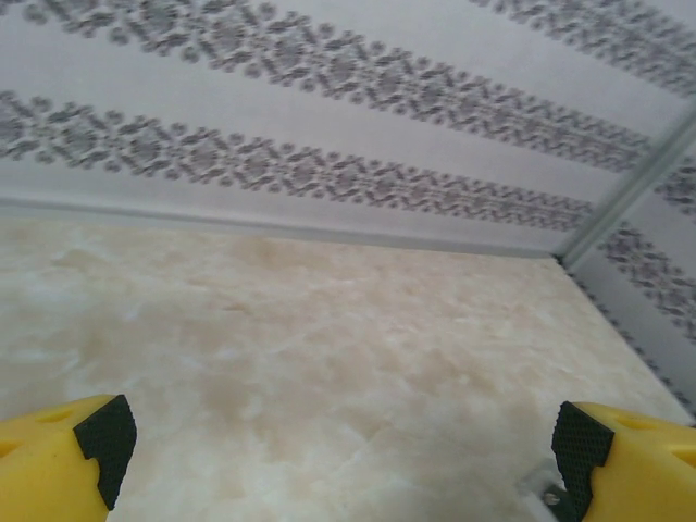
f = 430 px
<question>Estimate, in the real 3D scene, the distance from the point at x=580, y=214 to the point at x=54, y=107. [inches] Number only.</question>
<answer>31.6</answer>
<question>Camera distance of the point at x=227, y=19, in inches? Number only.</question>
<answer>15.2</answer>
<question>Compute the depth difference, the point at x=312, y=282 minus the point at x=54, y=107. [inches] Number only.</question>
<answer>4.2</answer>
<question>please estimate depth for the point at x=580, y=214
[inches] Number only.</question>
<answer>30.6</answer>
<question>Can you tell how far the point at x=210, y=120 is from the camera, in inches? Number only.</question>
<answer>17.6</answer>
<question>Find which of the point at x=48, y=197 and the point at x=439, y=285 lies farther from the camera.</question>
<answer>point at x=439, y=285</answer>
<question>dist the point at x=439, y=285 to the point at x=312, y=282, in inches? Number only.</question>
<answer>7.5</answer>
